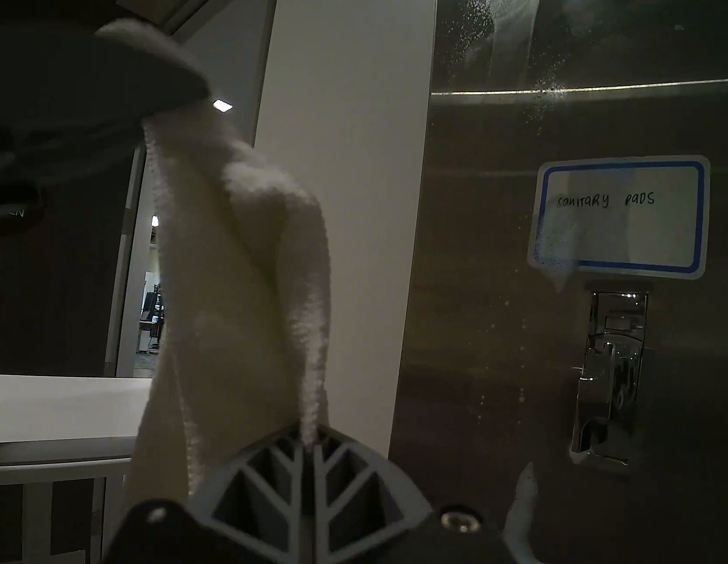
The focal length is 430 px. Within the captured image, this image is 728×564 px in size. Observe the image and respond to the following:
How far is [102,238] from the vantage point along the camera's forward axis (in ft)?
5.049

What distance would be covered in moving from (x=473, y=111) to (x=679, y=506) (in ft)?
0.801

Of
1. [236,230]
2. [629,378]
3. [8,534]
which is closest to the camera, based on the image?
[236,230]

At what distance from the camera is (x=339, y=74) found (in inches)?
18.75

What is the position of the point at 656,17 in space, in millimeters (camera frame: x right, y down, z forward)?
(159, -142, 210)

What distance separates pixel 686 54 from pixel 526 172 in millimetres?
103

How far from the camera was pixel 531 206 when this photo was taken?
0.798ft

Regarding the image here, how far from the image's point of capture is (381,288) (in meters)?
0.408

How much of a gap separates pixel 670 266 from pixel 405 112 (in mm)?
288

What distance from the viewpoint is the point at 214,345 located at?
115mm

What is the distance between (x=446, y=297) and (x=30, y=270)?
1629mm

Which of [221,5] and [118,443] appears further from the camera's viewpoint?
[221,5]

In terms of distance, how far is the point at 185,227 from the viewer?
121 millimetres

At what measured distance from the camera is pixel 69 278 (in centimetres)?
144.1

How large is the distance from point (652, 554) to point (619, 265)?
0.136 meters

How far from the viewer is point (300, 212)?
0.124 m

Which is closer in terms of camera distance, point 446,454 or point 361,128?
point 446,454

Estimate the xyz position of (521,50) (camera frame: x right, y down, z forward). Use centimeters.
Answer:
(9.8, -14.2, 26.2)

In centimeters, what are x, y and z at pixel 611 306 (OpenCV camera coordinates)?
(12.1, 1.1, 20.8)

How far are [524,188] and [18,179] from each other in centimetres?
23.9

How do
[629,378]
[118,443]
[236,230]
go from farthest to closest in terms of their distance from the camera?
[118,443] → [629,378] → [236,230]

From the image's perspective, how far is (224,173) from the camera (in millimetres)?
127

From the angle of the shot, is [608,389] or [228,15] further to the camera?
[228,15]
